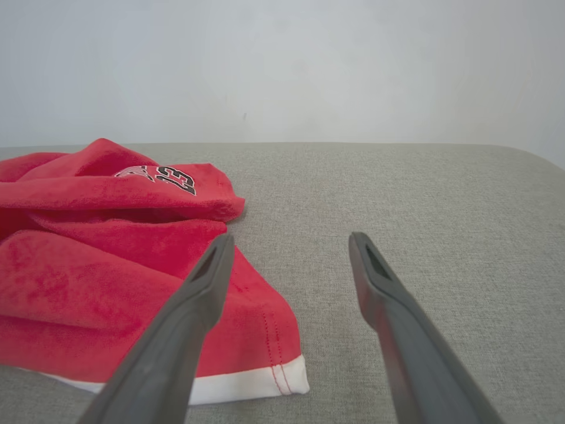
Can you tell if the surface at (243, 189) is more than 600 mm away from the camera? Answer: no
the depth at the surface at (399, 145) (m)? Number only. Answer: 0.445
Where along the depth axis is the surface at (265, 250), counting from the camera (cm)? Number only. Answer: 23.1
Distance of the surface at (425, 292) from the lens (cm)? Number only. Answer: 19.1
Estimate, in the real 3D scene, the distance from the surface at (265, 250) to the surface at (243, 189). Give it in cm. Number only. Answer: 10.0
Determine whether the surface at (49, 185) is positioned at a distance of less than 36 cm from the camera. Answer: yes
